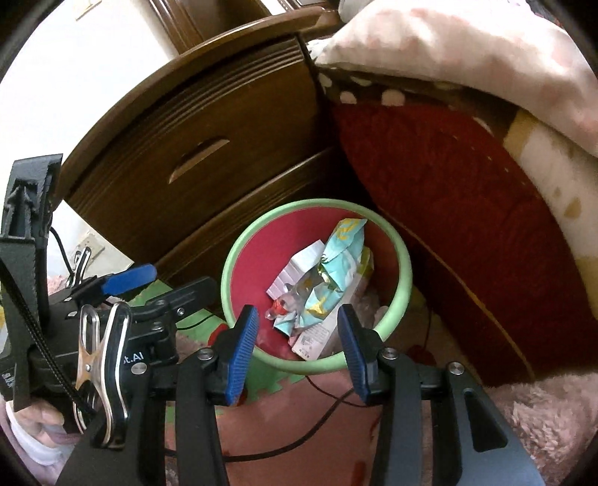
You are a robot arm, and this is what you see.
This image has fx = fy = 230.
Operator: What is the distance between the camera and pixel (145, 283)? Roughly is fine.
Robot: About 18 centimetres from the camera.
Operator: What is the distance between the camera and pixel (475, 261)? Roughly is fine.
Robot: About 21 centimetres from the camera.
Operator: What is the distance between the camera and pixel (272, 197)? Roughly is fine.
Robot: About 36 centimetres from the camera.
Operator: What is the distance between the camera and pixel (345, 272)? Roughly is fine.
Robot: About 28 centimetres from the camera.
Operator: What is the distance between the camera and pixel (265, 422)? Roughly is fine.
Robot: About 39 centimetres from the camera.
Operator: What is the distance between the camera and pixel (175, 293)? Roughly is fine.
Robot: About 12 centimetres from the camera.
